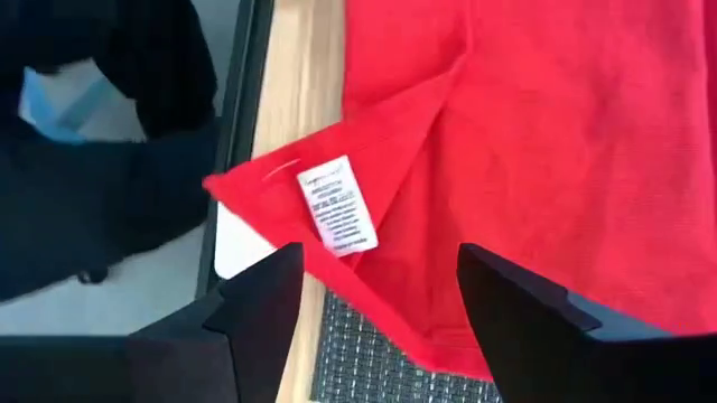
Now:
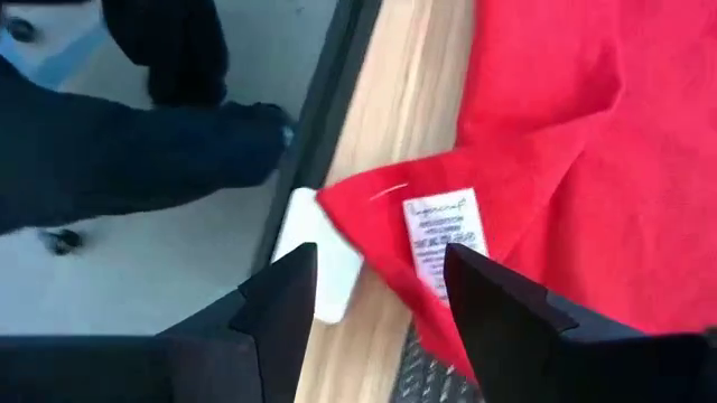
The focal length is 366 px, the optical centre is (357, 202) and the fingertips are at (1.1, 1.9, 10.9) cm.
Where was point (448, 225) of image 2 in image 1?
[333, 188]
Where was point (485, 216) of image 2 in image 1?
[359, 176]
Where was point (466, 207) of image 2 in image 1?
[343, 171]
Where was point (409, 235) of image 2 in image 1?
[306, 202]
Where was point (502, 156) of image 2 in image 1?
[372, 121]
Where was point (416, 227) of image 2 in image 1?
[310, 195]
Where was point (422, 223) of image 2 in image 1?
[314, 190]
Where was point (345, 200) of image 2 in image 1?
[242, 183]
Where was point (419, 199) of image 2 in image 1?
[308, 171]
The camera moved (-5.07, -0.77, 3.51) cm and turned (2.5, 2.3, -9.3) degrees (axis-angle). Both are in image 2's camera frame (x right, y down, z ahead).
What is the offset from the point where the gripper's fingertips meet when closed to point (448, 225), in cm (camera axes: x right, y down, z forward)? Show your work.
In image 1: (333, 188)
Lens distortion: small
Without the rotation = (333, 188) rotated by (-2.5, -2.3, 9.3) degrees = (320, 199)
Shift in x = 320 - 448 = -128 px
Pixels from centre = 320 - 357 = -37 px
Depth = (focal length · move right - pixels from centre · move ahead) / shift = (366 · (-5.07) - (-37) · 3.51) / (-128) = (-1855.62 - (-129.87)) / (-128) = -1725.75 / (-128) = 13.5 cm
Right of the camera = (x - centre x) · depth / focal length = (448 - 357) · 13.5 / 366 = 3.4 cm
Down from the camera = (y - centre y) · depth / focal length = (225 - 202) · 13.5 / 366 = 0.8 cm
From the fingertips = (right, down, depth) - fingertips = (3.4, 0.8, 13.5) - (1.1, 1.9, 10.9) = (2.3, -1.1, 2.6) cm
Would the fingertips close on that exact spot? no
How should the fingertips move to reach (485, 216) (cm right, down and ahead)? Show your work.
In image 1: (359, 176)
Lens distortion: small
Without the rotation = (359, 176) rotated by (-2.5, -2.3, 9.3) degrees = (347, 191)
Shift in x = 347 - 485 = -138 px
Pixels from centre = 347 - 357 = -10 px
Depth = (focal length · move right - pixels from centre · move ahead) / shift = (366 · (-5.07) - (-10) · 3.51) / (-138) = (-1855.62 - (-35.1)) / (-138) = -1820.52 / (-138) = 13.2 cm
Right of the camera = (x - centre x) · depth / focal length = (485 - 357) · 13.2 / 366 = 4.6 cm
Down from the camera = (y - centre y) · depth / focal length = (216 - 202) · 13.2 / 366 = 0.5 cm
From the fingertips = (right, down, depth) - fingertips = (4.6, 0.5, 13.2) - (1.1, 1.9, 10.9) = (3.5, -1.4, 2.3) cm
Would the fingertips close on that exact spot? no
